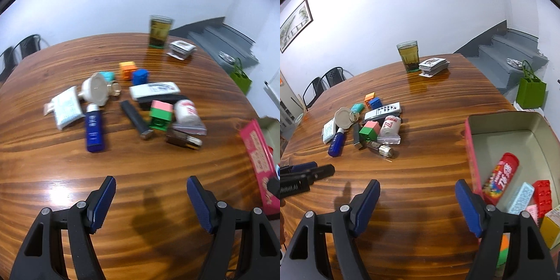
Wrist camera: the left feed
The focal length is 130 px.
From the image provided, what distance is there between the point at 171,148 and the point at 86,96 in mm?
173

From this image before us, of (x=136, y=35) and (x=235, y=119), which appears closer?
(x=235, y=119)

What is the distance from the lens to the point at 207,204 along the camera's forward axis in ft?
0.230

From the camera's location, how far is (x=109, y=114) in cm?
23.9

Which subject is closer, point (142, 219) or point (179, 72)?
point (142, 219)

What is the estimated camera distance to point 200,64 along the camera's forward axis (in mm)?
394

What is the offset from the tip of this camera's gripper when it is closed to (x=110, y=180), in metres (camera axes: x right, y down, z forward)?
(-0.035, -0.006, -0.025)

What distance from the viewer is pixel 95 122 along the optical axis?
20.2 cm

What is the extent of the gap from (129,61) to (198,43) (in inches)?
57.99

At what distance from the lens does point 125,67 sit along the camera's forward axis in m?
0.271

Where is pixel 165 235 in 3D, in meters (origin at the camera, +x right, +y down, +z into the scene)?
(0.033, 0.134, 0.148)

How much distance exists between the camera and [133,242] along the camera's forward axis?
0.464 feet

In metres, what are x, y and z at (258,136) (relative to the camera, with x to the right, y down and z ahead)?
(0.243, -0.011, 0.190)

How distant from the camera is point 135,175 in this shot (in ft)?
0.621

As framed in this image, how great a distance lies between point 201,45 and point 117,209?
5.678 ft

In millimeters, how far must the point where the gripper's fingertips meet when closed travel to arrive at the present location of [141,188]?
61

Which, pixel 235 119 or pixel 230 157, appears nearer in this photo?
pixel 230 157

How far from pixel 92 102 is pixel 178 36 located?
1925 millimetres

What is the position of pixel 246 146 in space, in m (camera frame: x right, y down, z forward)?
(0.242, 0.013, 0.229)

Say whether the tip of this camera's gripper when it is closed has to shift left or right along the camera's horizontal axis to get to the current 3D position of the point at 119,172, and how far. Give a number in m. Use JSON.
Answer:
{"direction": "left", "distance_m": 0.040}

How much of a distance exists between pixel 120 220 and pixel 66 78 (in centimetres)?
35.6

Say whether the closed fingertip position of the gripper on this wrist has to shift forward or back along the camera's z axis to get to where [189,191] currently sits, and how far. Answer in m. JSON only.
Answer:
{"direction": "back", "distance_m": 0.028}

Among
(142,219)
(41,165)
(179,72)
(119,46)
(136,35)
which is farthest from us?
(136,35)

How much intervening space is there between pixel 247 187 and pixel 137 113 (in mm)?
263

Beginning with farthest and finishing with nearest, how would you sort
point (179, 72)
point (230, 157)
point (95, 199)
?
point (179, 72) > point (230, 157) > point (95, 199)

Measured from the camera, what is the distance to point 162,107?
0.217 m

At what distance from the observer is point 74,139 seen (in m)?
0.209
